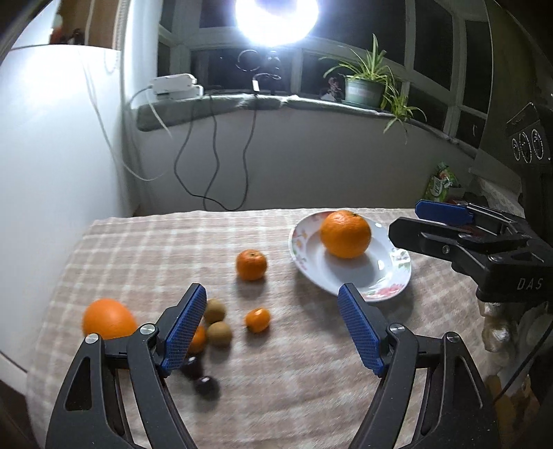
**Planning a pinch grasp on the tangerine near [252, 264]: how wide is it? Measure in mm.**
38

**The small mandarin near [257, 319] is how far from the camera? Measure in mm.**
200

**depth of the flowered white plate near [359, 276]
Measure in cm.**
26.9

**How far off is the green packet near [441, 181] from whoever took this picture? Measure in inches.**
26.9

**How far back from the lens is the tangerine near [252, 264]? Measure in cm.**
24.7

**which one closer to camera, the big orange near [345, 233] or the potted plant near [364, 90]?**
big orange

